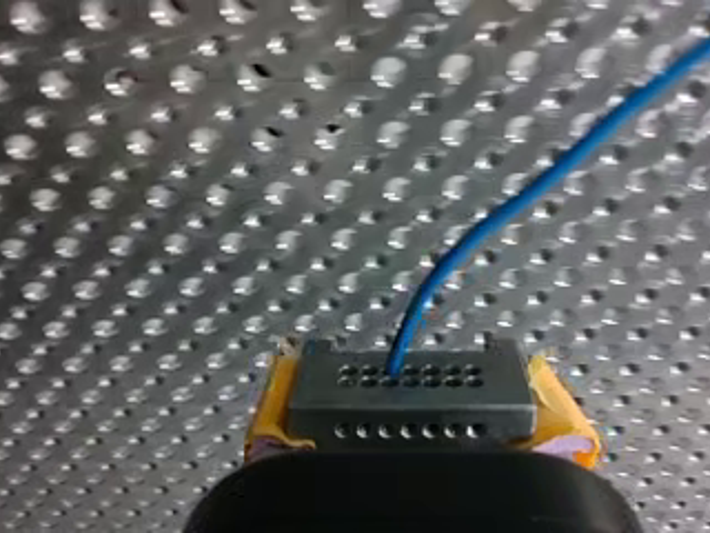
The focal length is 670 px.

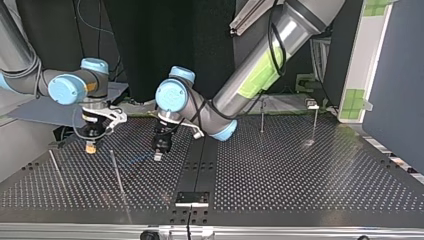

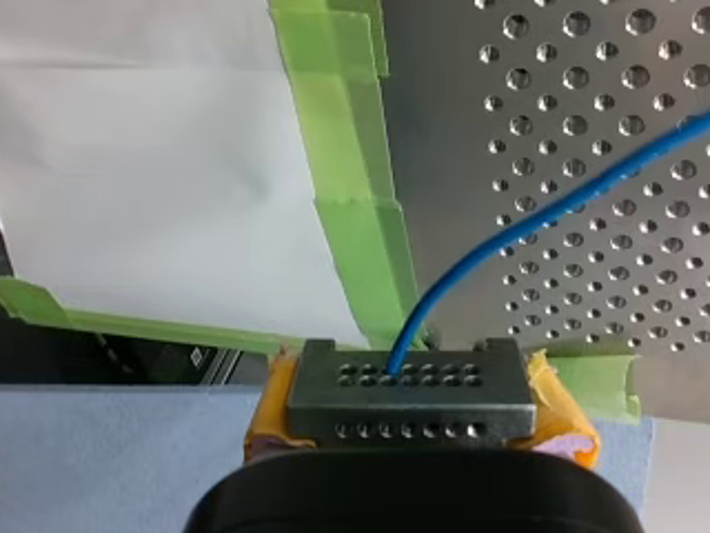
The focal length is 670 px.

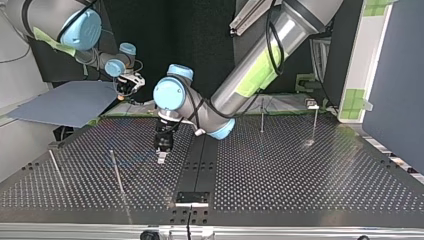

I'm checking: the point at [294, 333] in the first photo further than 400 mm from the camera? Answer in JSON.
{"estimate": false}
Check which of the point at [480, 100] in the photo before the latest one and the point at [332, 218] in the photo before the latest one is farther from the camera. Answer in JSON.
{"estimate": "point at [332, 218] in the photo before the latest one"}
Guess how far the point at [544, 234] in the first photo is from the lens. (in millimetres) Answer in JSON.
{"estimate_mm": 232}
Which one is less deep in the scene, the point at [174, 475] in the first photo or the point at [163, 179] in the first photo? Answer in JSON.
{"estimate": "point at [163, 179] in the first photo"}
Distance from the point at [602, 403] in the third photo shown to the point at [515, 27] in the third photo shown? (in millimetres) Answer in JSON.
{"estimate_mm": 214}
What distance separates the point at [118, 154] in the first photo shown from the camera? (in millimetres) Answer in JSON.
{"estimate_mm": 225}
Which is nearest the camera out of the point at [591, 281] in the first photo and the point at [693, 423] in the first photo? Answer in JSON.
{"estimate": "point at [591, 281] in the first photo"}
